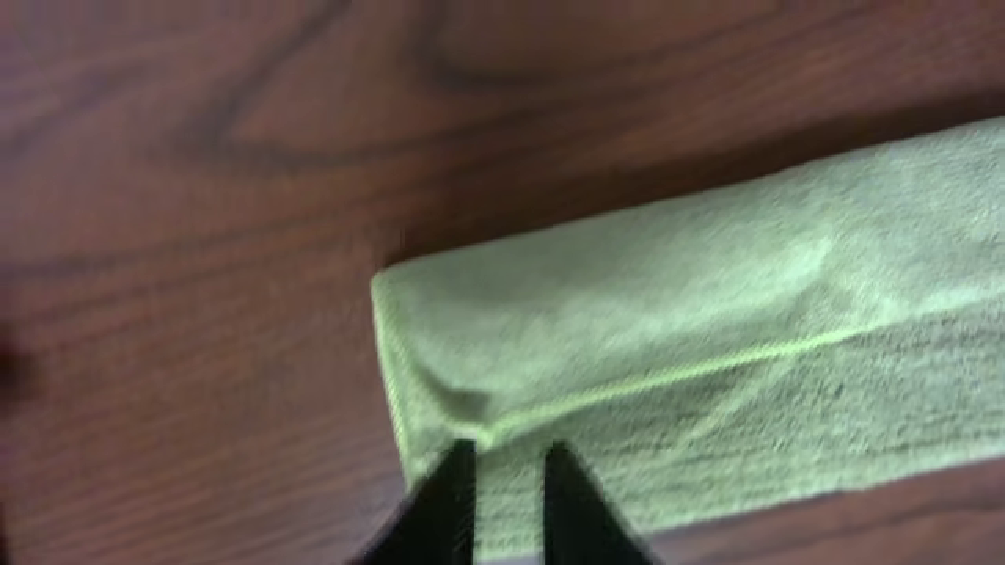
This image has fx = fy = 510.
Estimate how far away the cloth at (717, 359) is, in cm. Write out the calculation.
True size ≈ 11.6 cm
Opposite edges: (681, 198), (752, 509)
Apparent size = √((752 - 681)² + (509 - 198)²) = 319 px
Depth = focal length · true size / apparent size = 510 · 11.6 / 319 = 18.5 cm
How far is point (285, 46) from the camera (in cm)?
20.1
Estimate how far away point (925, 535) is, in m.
0.18
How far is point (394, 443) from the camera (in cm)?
19.1
